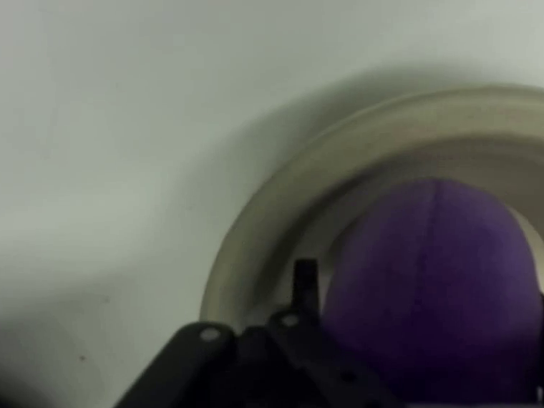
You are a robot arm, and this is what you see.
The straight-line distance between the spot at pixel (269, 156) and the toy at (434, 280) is 0.08 metres.
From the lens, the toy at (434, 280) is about 0.12 metres away.
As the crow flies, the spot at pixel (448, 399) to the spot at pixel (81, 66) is 0.14 metres.
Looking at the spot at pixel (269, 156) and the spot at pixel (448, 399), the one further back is the spot at pixel (269, 156).
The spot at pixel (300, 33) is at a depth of 0.17 metres.
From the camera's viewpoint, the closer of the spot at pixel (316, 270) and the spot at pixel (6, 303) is the spot at pixel (316, 270).
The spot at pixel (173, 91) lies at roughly 0.17 metres from the camera.
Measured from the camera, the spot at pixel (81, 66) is 0.17 metres away.
